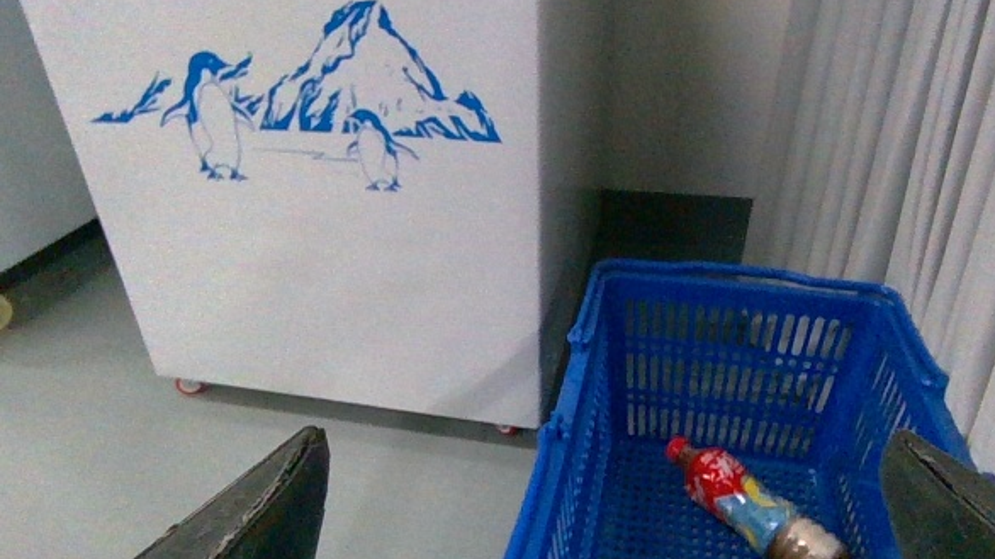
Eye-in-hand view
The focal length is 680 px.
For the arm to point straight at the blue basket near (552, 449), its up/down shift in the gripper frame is 29 centimeters down.
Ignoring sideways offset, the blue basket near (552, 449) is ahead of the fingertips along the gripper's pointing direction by 31 centimeters.
